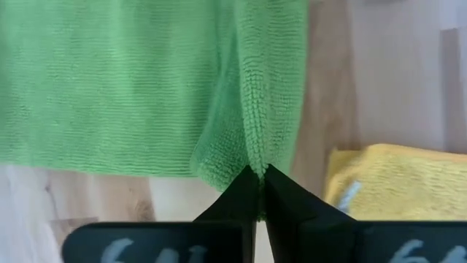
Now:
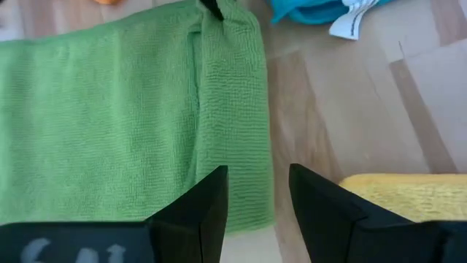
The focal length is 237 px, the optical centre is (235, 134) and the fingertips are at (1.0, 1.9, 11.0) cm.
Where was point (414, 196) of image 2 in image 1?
[425, 170]
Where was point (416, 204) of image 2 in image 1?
[424, 178]
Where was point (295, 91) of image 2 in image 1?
[331, 46]
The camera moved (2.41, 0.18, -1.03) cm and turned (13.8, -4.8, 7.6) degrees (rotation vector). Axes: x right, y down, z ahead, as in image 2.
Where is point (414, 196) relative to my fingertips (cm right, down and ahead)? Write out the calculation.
Match in image 1: (425, 170)
Lens distortion: small
Without the rotation = (425, 170) rotated by (-13.8, 4.8, -7.6) degrees = (481, 206)
Disparity in x = 481 - 414 = 67 px
Pixels from centre = 481 - 235 = 246 px
Depth = (focal length * move right - pixels from centre * move ahead) / disparity = (237 * 2.41 - 246 * (-1.03)) / 67 = (571.17 - (-253.38)) / 67 = 824.55 / 67 = 12.3 cm
Right of the camera = (x - centre x) * depth / focal length = (414 - 235) * 12.3 / 237 = 9.3 cm
Down from the camera = (y - centre y) * depth / focal length = (196 - 134) * 12.3 / 237 = 3.2 cm
From the fingertips = (right, down, depth) - fingertips = (9.3, 3.2, 12.3) - (1.0, 1.9, 11.0) = (8.3, 1.3, 1.3) cm
Between the fingers? no
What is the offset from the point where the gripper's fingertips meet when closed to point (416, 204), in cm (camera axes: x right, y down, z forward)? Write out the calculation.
Match in image 1: (424, 178)
Lens distortion: small
Without the rotation = (424, 178) rotated by (-13.8, 4.8, -7.6) degrees = (483, 215)
Disparity in x = 483 - 416 = 67 px
Pixels from centre = 483 - 235 = 248 px
Depth = (focal length * move right - pixels from centre * move ahead) / disparity = (237 * 2.41 - 248 * (-1.03)) / 67 = (571.17 - (-255.44)) / 67 = 826.61 / 67 = 12.3 cm
Right of the camera = (x - centre x) * depth / focal length = (416 - 235) * 12.3 / 237 = 9.4 cm
Down from the camera = (y - centre y) * depth / focal length = (204 - 134) * 12.3 / 237 = 3.6 cm
From the fingertips = (right, down, depth) - fingertips = (9.4, 3.6, 12.3) - (1.0, 1.9, 11.0) = (8.4, 1.7, 1.3) cm
Between the fingers? no
